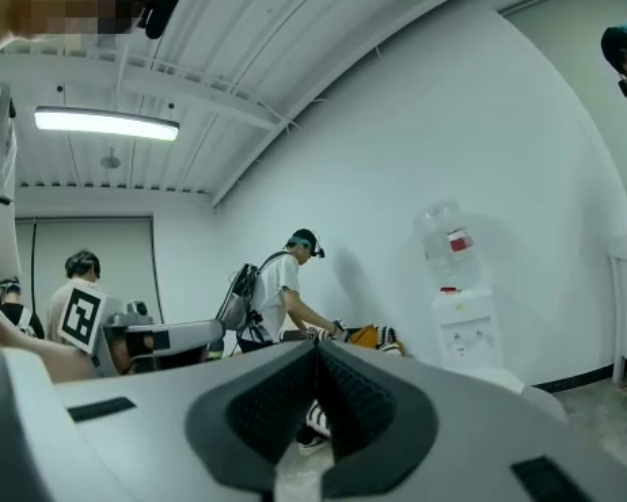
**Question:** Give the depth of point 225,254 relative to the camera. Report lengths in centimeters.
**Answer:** The camera is 350.0 centimeters from point 225,254.

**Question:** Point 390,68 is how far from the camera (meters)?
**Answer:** Estimated at 1.265 meters.

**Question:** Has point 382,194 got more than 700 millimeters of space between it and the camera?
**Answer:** yes

